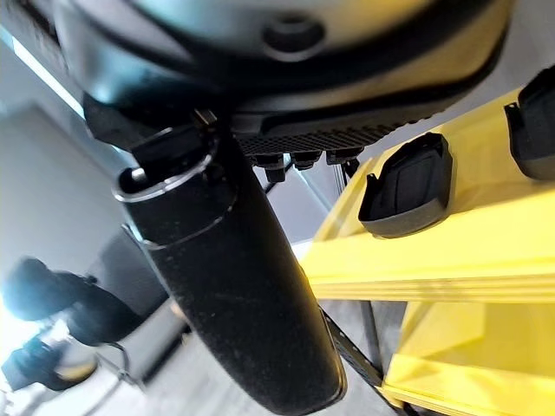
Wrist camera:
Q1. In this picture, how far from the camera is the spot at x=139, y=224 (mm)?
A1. Approximately 56 millimetres.

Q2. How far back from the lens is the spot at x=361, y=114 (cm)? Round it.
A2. Approximately 6 centimetres.

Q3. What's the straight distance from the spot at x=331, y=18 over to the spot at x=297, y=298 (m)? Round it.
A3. Approximately 0.06 metres.

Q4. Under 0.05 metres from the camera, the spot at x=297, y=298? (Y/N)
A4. N.

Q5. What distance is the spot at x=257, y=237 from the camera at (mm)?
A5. Approximately 64 millimetres.

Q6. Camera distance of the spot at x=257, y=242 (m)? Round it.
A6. Approximately 0.06 metres.

